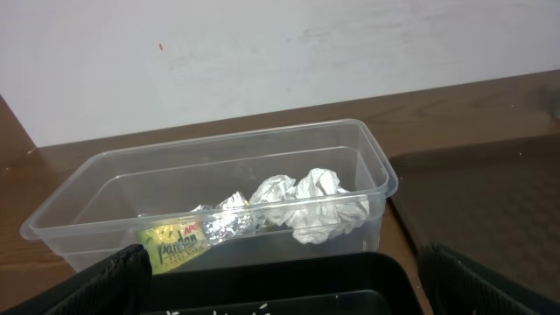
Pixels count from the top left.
Question: Depth estimate for the point at (x=378, y=257), please. Give it in centimeters.
Answer: 23.1 cm

Question: How far is the point at (x=547, y=197) from me, looking through this camera, in centimeters?
Answer: 31.0 cm

Question: Please compute the straight-line distance between the point at (x=378, y=257) and the point at (x=42, y=280). Give it in centimeters.
Answer: 36.4 cm

Question: From this vantage point, how far off is the point at (x=332, y=241), in centimeters?
Answer: 25.2 cm

Question: Is the point at (x=46, y=60) further away from the camera than the point at (x=197, y=251)? Write 1 for yes and 0 for no.
Answer: 1

